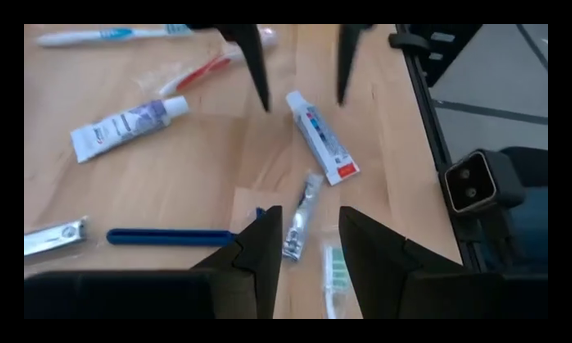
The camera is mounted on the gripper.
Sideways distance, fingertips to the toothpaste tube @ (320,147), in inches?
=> right by 0.8 inches
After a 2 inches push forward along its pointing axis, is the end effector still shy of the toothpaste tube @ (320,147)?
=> yes
